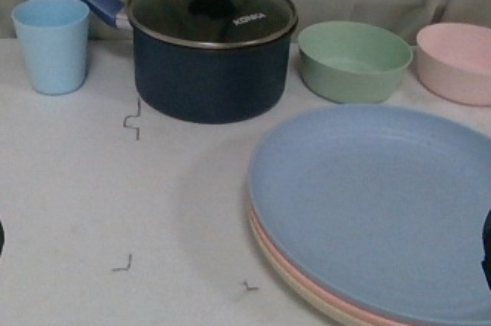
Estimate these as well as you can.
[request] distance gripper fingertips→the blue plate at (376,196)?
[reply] Around 0.406 metres to the blue plate at (376,196).
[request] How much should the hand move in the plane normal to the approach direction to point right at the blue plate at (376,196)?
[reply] You'd move 0.151 metres to the right and 0.245 metres down.
